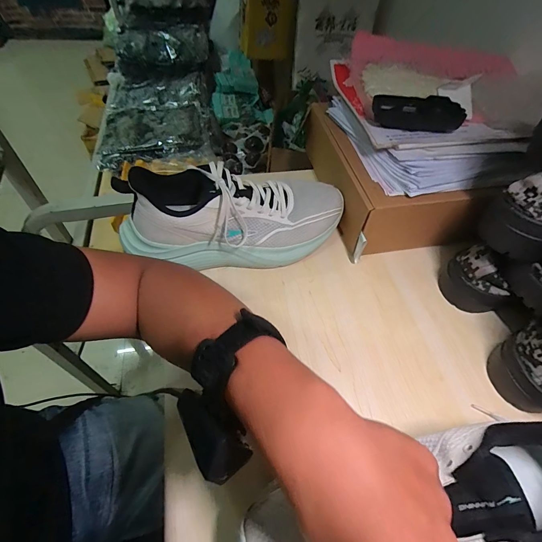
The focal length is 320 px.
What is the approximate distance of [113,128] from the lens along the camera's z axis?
1053mm

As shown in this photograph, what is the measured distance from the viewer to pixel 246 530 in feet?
0.695

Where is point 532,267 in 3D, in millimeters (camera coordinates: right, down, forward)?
(263, -3, 318)

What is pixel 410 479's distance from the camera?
172 millimetres

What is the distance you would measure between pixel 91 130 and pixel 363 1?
1442mm

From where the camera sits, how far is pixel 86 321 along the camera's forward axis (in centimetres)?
24.9

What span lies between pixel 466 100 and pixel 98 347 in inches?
45.86

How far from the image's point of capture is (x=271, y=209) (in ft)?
1.296

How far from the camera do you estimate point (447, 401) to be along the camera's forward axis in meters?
0.318

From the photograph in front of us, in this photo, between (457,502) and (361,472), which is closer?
(361,472)

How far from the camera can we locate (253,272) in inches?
16.13

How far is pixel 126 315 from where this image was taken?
0.853 ft

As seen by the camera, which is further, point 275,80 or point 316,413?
point 275,80

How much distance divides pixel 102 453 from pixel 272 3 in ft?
4.032

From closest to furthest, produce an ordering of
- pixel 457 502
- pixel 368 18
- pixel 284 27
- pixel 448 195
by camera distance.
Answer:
pixel 457 502 → pixel 448 195 → pixel 368 18 → pixel 284 27

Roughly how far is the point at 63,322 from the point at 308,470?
0.209 m

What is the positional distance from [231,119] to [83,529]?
128.5 centimetres

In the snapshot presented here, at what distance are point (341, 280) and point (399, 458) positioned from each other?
0.252 meters

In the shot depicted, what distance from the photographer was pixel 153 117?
109.9 centimetres

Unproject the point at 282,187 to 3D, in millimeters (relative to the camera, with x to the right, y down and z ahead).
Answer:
(15, -108, 408)

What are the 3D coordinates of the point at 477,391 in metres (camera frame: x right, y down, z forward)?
(0.213, 0.124, 0.324)

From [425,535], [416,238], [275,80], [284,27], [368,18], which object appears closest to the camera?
[425,535]

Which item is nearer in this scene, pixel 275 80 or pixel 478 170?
pixel 478 170
